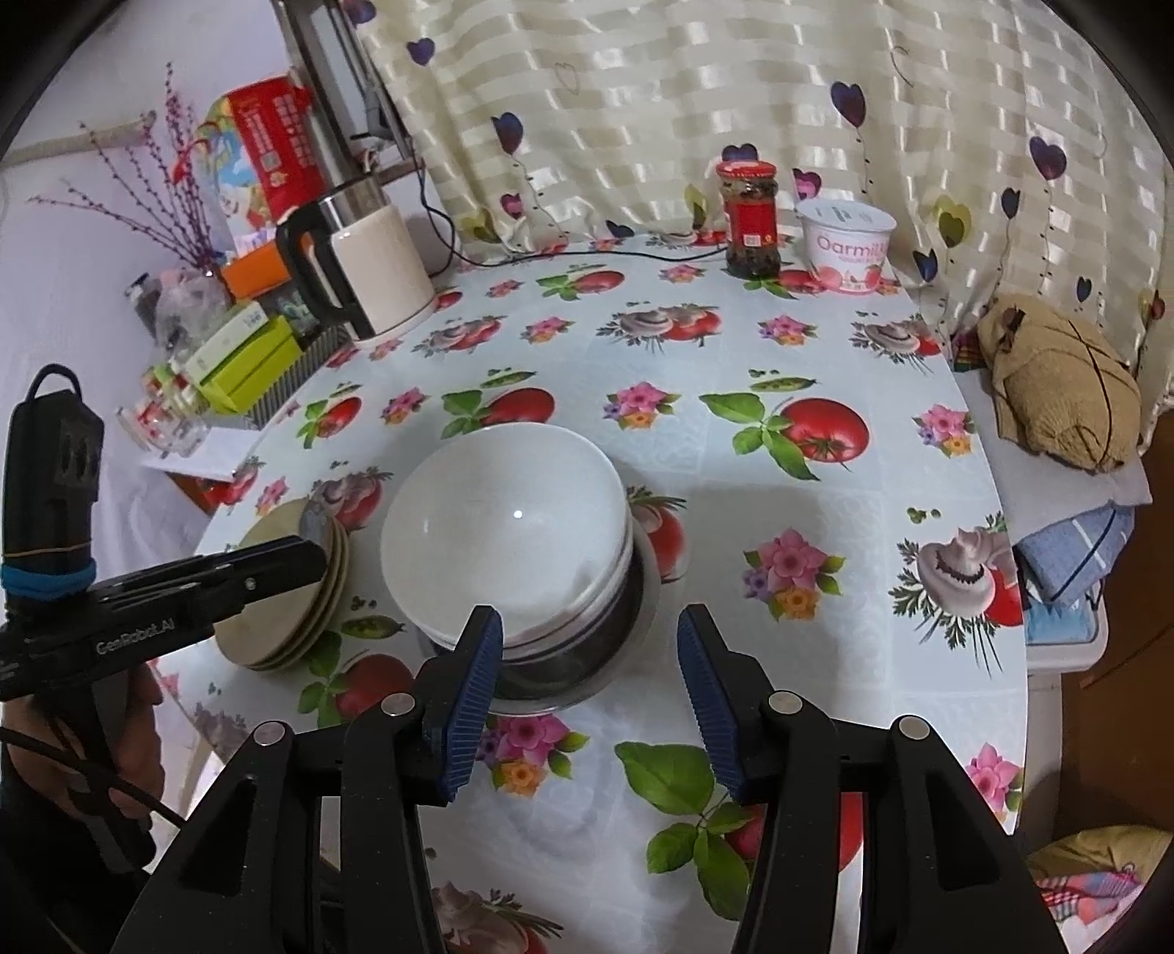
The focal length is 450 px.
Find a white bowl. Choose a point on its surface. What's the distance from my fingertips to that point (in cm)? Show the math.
Where the fingertips would meet: at (589, 624), depth ≈ 12.9 cm
White bowl: at (511, 518), depth ≈ 21.3 cm
Forward = object depth - fingertip depth = 21.3 - 12.9 = 8.4 cm
Right of the fingertips ≈ -3.6 cm
Down from the fingertips ≈ -2.8 cm
Straight-line distance = √(forward² + right² + down²) = √(8.4² + (-3.6)² + (-2.8)²) = 9.6 cm
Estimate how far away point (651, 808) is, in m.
0.173
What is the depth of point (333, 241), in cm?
44.1
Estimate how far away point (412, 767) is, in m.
0.062
